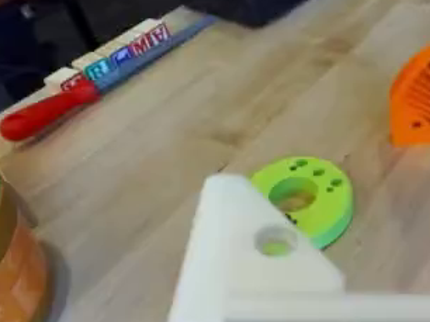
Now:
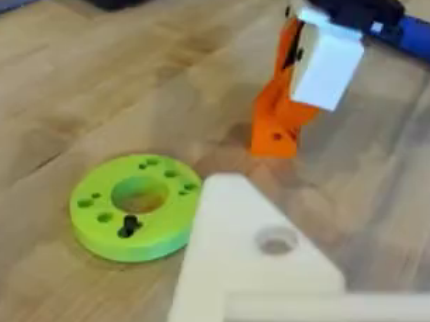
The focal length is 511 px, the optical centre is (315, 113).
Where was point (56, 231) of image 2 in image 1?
hidden
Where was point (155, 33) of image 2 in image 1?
[297, 41]
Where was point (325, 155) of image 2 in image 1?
out of view
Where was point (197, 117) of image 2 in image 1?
[341, 115]
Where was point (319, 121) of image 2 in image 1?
out of view
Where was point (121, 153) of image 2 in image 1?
[277, 158]
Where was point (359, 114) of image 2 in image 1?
out of view
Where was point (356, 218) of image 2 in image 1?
out of view
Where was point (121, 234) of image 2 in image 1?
hidden
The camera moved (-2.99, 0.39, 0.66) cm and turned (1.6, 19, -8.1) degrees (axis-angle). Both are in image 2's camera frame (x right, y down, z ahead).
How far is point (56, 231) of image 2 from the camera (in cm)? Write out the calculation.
Match in image 1: hidden, so can't triangulate
Estimated depth: about 34.1 cm
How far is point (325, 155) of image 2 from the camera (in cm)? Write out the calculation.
Match in image 1: out of view, so can't triangulate
Estimated depth: about 45.3 cm
